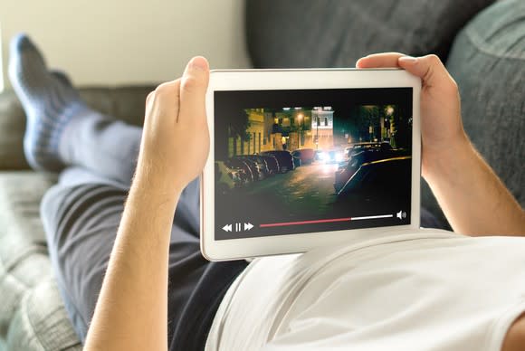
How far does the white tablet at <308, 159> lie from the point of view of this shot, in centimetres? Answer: 110.6 cm
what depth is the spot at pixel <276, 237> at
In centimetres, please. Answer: 109.7 cm
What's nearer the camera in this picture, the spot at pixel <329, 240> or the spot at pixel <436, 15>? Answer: the spot at pixel <329, 240>
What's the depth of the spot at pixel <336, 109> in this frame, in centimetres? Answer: 111.1 cm
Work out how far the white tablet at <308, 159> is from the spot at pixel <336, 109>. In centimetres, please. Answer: 6.4 cm
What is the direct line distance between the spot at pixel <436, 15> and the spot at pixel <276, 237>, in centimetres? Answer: 67.2 cm
